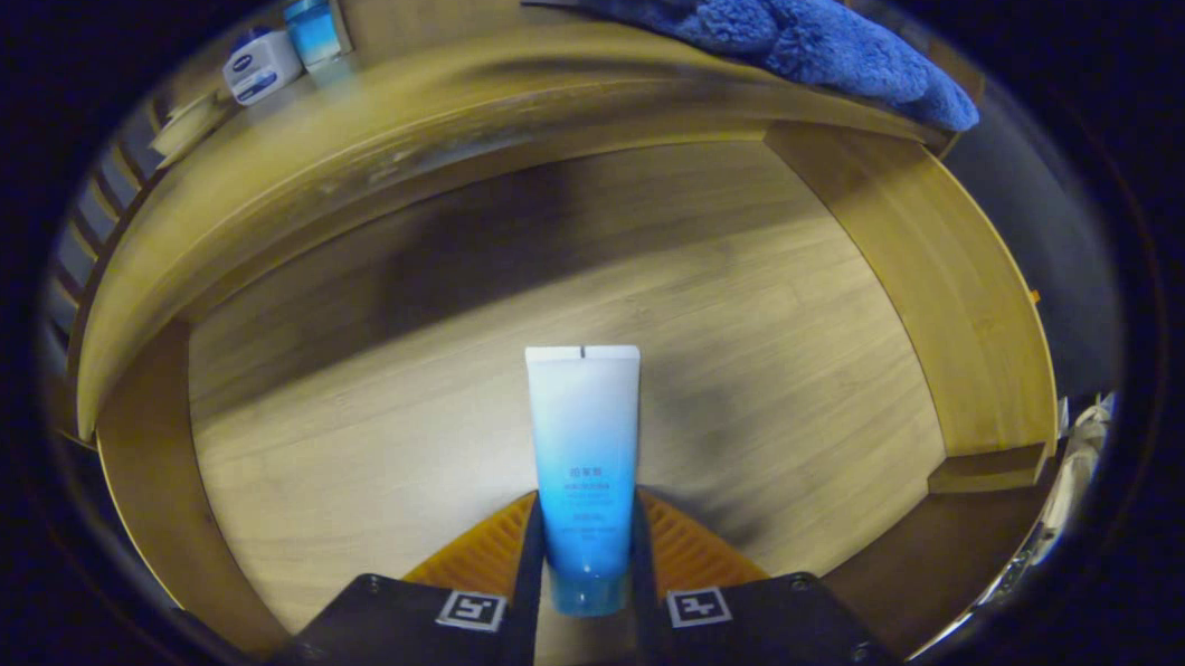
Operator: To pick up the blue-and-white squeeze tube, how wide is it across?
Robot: The physical width of the blue-and-white squeeze tube comes out to 1.4in.
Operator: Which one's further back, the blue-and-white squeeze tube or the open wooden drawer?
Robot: When the blue-and-white squeeze tube and the open wooden drawer are compared by camera distance, the farther is the open wooden drawer.
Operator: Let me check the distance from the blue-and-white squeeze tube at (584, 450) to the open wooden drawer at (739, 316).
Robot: The distance of the blue-and-white squeeze tube from the open wooden drawer is about 4.6in.
